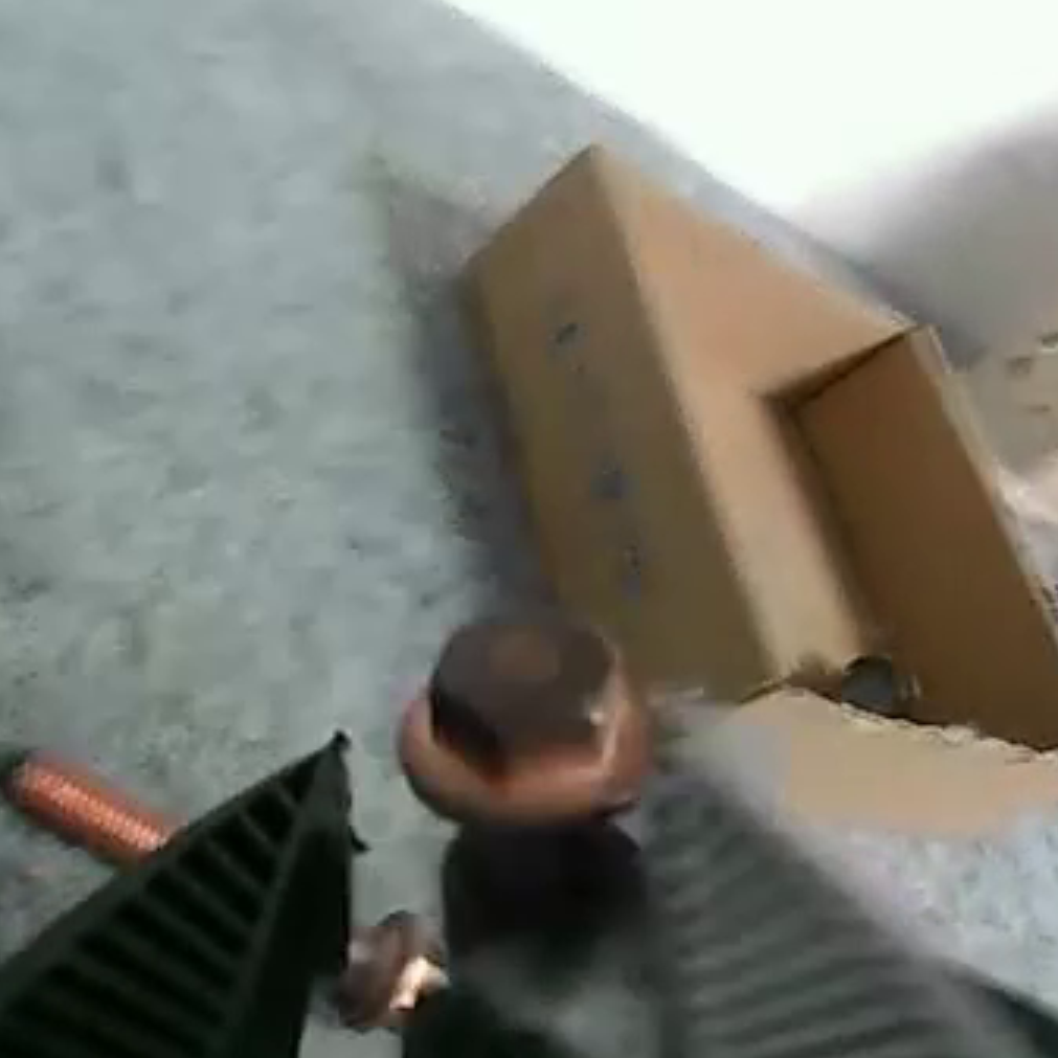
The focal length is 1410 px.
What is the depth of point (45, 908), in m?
0.203
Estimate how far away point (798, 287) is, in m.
0.410
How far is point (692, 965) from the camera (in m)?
0.094
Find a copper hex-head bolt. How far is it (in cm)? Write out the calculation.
Position in the image: (525, 729)
Edges: (520, 617), (529, 824)
Size in pixels = √((529 − 520)² + (824 − 617)²) = 207 px
True size ≈ 1.7 cm
Depth = focal length × true size ÷ size in pixels = 1410 × 1.7 ÷ 207 = 11.6 cm
